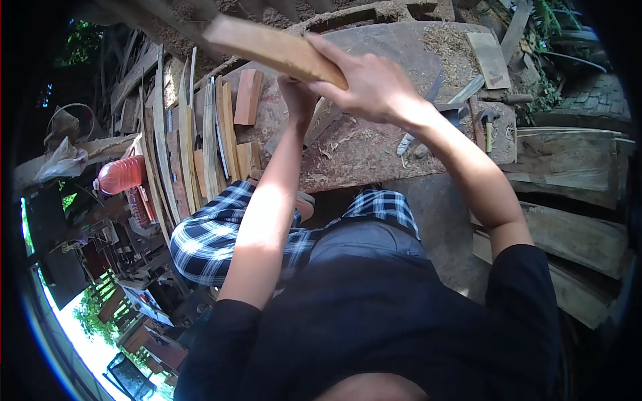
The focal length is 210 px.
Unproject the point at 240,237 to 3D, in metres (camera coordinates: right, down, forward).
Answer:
(-0.122, 0.050, 0.270)

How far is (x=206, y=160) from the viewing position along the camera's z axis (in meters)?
0.610

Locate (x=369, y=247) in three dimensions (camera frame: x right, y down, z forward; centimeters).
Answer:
(7.2, 7.6, 33.7)

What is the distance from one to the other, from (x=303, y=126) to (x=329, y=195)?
120.4 centimetres

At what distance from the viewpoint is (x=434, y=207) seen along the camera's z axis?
117.5cm

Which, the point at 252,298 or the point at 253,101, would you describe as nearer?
the point at 252,298

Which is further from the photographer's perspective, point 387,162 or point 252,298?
point 387,162

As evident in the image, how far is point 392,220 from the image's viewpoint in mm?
441

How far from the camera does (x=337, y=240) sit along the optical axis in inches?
14.26

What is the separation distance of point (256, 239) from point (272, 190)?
0.238 feet

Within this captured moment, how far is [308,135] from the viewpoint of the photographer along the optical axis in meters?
0.548

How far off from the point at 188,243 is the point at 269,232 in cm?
15.0

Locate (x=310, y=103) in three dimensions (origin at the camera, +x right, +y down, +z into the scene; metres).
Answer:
(-0.028, -0.162, 0.310)

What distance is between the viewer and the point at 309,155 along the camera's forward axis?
1.978 ft

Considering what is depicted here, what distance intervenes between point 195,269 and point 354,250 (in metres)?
0.272

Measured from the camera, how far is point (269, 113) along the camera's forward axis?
1.896 feet

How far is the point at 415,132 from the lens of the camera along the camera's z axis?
0.202m

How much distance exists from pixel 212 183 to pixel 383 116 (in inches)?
24.74

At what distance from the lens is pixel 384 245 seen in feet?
1.131

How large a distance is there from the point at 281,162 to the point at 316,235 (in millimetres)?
209
